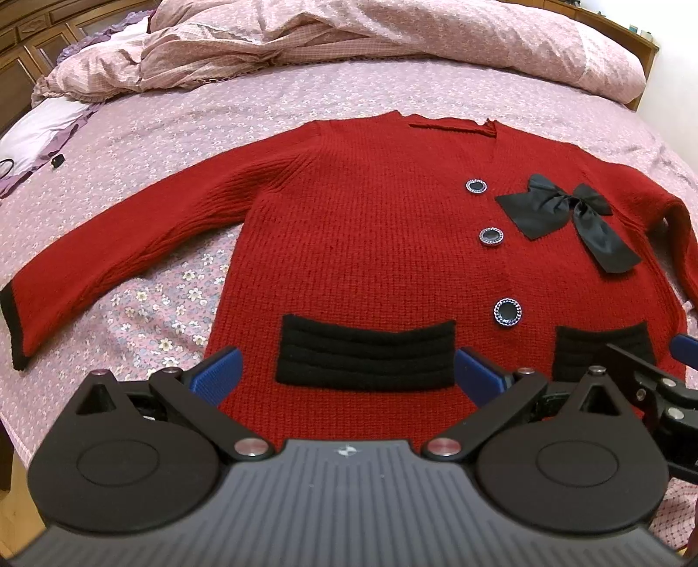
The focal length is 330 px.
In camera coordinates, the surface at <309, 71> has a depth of 22.1 inches.
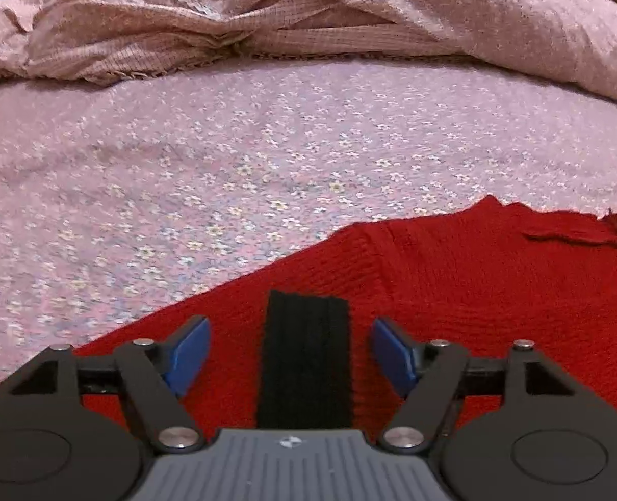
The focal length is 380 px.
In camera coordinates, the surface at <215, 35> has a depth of 16.9 inches.
